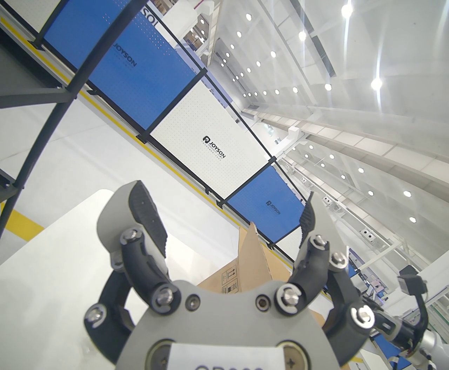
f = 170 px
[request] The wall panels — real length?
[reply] close to 1.42 meters
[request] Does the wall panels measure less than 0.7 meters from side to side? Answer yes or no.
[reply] No.
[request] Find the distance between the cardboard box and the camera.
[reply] It's about 0.40 meters away.
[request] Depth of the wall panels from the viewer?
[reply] Estimated at 2.10 meters.
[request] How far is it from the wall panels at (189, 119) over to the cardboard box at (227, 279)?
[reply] About 2.06 meters, straight-line.
